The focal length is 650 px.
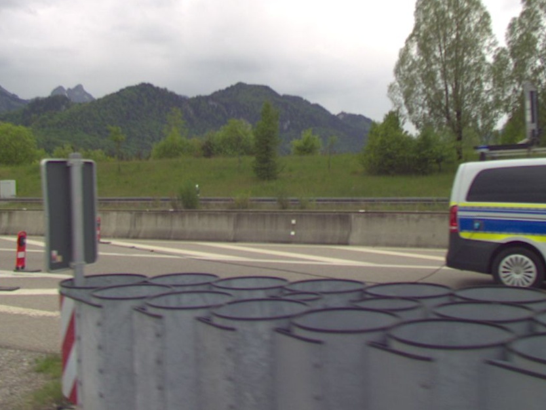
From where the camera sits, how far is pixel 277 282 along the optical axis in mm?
10671

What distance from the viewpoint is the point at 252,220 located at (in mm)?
18630

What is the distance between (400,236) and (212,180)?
1294 inches

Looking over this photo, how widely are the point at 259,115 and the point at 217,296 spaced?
122 feet

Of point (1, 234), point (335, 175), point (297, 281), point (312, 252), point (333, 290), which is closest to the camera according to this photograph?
point (333, 290)

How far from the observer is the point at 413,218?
16801 mm

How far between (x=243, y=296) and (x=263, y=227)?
30.8 feet

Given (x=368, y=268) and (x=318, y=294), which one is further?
(x=368, y=268)

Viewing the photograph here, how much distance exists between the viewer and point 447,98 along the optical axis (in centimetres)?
4395

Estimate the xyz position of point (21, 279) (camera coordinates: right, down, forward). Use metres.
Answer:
(-4.29, 1.25, 11.06)

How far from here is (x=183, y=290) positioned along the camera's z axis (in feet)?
31.9

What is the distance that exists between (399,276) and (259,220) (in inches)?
299

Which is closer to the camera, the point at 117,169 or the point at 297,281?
the point at 297,281

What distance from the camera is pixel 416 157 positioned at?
41896 mm

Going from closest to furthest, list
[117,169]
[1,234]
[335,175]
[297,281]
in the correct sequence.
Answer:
[297,281]
[1,234]
[335,175]
[117,169]

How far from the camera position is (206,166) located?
53.8 m

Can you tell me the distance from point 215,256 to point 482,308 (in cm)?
780

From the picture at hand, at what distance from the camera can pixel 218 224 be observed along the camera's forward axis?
1908 centimetres

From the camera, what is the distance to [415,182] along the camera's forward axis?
4053cm

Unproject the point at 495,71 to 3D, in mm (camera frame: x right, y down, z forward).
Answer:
(13569, -7935, 40351)

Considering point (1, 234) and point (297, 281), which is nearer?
point (297, 281)

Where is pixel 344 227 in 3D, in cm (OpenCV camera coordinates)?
(189, 60, 1749)

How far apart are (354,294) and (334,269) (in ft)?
10.2
